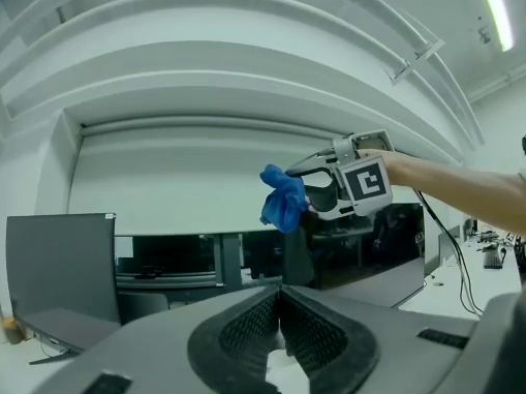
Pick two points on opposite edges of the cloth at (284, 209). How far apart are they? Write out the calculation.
Actual size ≈ 10.6 cm
Opposite edges: (284, 171), (285, 231)
Size in pixels = sqrt((285 - 284)^2 + (231 - 171)^2) = 60 px
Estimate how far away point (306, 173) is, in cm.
27.6
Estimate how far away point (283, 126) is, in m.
0.844
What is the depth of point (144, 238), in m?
0.657
